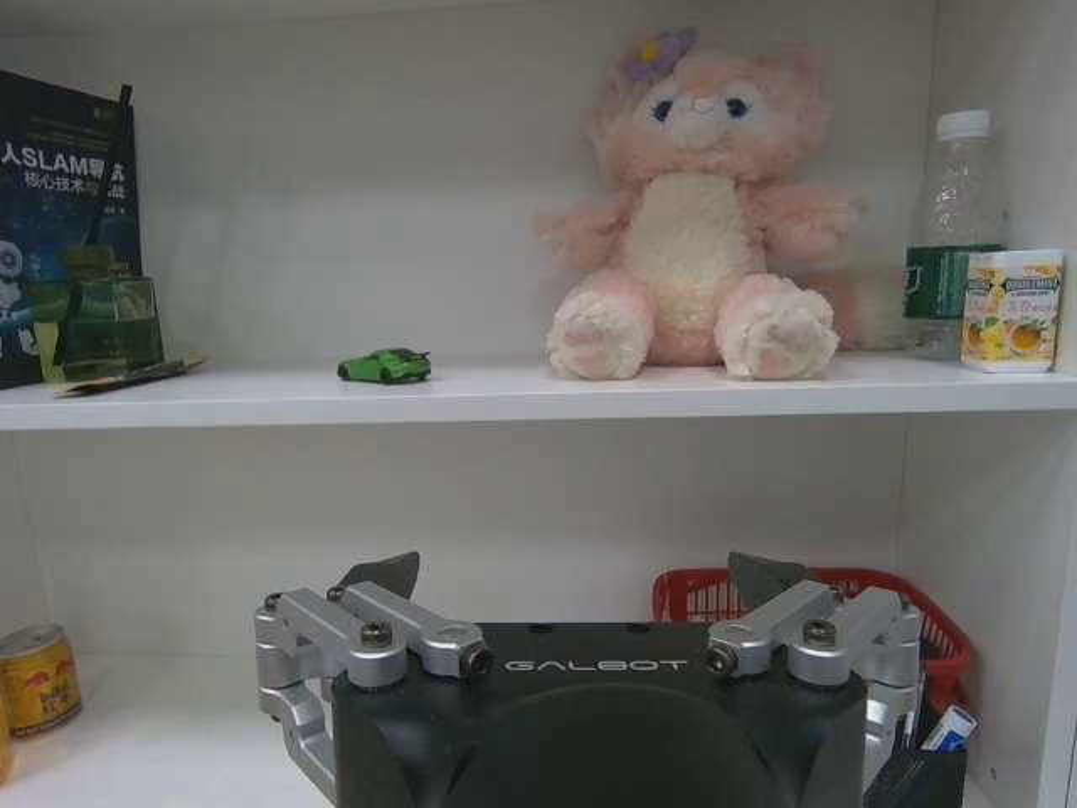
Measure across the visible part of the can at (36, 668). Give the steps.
True size ~ 9.8 cm
Opposite edges: (28, 629), (49, 727)
Apparent size = sqrt((49 - 28)**2 + (727 - 629)**2) = 100 px
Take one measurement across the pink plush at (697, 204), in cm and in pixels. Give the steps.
True size ~ 20.5 cm
Opposite edges: (588, 204), (857, 204)
Apparent size = 857 - 588 = 269 px
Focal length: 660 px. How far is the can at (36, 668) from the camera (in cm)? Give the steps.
Distance = focal length * true size / apparent size = 660 * 9.8 / 100 = 64.7 cm
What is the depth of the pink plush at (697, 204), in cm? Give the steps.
Distance = focal length * true size / apparent size = 660 * 20.5 / 269 = 50.3 cm
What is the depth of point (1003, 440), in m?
0.492
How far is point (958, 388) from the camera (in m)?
0.409
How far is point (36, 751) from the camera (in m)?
0.620
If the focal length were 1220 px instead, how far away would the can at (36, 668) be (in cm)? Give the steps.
Distance = focal length * true size / apparent size = 1220 * 9.8 / 100 = 119.6 cm
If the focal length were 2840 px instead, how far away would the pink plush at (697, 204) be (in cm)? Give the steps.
Distance = focal length * true size / apparent size = 2840 * 20.5 / 269 = 216.4 cm
